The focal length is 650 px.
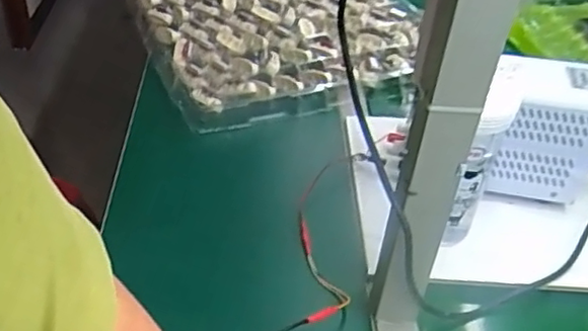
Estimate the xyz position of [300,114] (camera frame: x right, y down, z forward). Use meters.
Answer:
(0.007, -0.070, 0.918)

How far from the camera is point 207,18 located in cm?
106.6

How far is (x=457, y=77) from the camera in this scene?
492 mm

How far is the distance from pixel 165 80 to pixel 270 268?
1.168 feet

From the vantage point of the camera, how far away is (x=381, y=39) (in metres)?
1.003

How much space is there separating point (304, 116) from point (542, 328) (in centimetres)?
40.5

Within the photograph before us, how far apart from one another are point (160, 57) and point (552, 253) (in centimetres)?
58.7

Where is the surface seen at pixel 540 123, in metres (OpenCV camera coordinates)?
(0.246, -0.041, 0.709)

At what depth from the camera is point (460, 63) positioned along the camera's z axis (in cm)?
48.7

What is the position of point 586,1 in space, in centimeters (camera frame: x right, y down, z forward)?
(44.2, -25.2, 109.4)

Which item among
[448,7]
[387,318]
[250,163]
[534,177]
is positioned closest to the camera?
[448,7]

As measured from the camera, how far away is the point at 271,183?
2.616 ft

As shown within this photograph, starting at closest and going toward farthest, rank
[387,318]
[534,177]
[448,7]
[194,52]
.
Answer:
[448,7] → [387,318] → [534,177] → [194,52]

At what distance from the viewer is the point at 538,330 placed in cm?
87.5

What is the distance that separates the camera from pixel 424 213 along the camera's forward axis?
57.0 centimetres

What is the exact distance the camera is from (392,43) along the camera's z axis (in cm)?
101.9

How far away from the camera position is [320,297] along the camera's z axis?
0.672 metres

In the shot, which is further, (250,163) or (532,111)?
(250,163)

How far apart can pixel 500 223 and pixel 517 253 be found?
0.045m

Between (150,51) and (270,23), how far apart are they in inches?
7.84

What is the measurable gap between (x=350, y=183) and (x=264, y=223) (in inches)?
4.51

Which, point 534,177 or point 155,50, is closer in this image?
point 534,177

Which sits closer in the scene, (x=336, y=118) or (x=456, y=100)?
(x=456, y=100)
